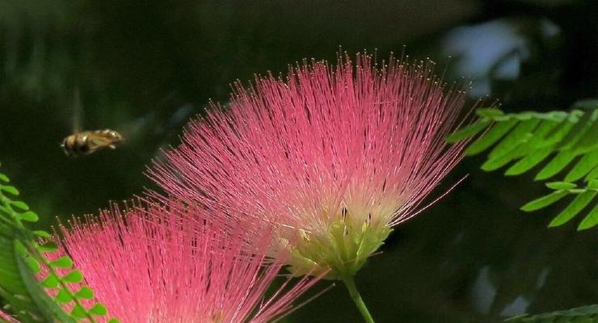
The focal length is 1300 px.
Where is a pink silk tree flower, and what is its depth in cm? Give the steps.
Position in the image: (323, 157)
Edges: (161, 186), (456, 125)
Apparent size = √((456 − 161)² + (186 − 125)²) = 301 px
Actual size ≈ 5.2 cm
Depth = focal length × actual size / apparent size = 1300 × 5.2 / 301 = 22.5 cm
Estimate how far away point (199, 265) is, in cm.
19.8
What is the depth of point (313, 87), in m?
0.22
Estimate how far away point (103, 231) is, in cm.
20.5
